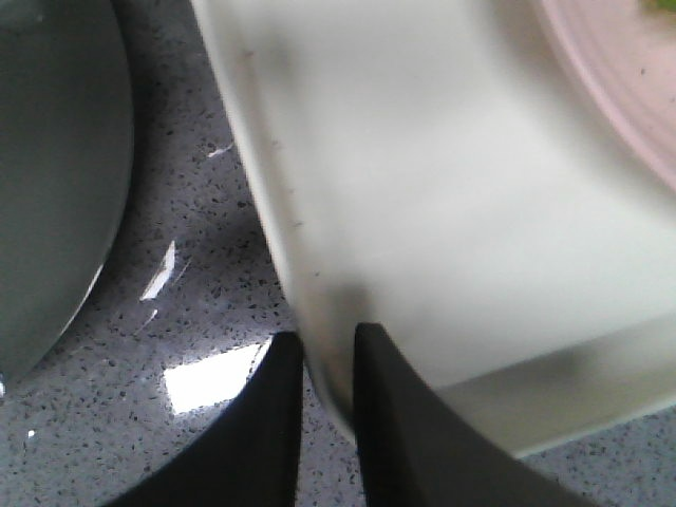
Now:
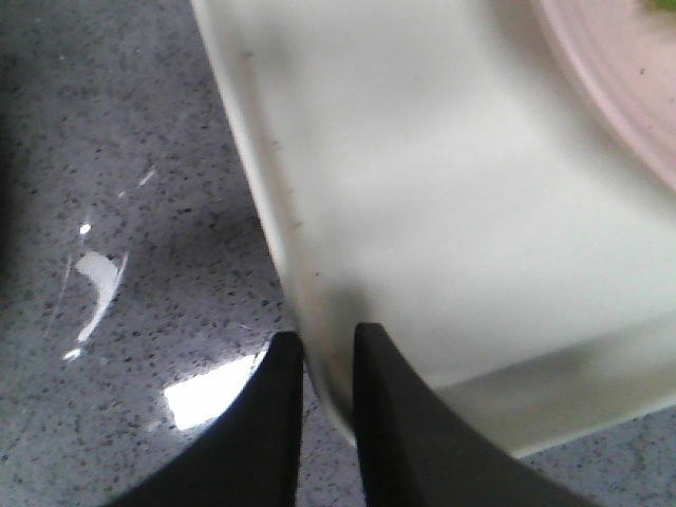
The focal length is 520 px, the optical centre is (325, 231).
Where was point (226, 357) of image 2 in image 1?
hidden
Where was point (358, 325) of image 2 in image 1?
on the gripper
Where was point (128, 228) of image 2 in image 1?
hidden
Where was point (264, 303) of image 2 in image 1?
hidden
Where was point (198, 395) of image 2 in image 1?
hidden
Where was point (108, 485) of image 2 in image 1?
hidden
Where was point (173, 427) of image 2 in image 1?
hidden
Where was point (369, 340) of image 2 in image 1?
on the gripper
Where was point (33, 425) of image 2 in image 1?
[152, 364]
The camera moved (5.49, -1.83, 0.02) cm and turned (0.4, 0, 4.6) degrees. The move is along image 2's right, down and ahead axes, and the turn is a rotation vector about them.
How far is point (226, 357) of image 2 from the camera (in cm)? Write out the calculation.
In image 1: hidden, so can't triangulate
Depth ≈ 22.0 cm
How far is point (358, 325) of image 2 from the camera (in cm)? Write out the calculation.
In image 1: it moves with the camera, so can't triangulate
Depth ≈ 11.7 cm
